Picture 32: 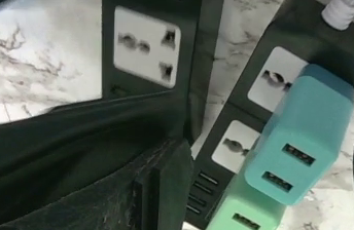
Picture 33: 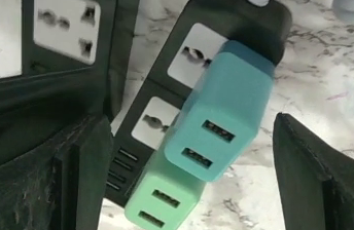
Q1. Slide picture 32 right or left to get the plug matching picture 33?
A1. Left.

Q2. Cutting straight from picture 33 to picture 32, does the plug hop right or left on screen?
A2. Right.

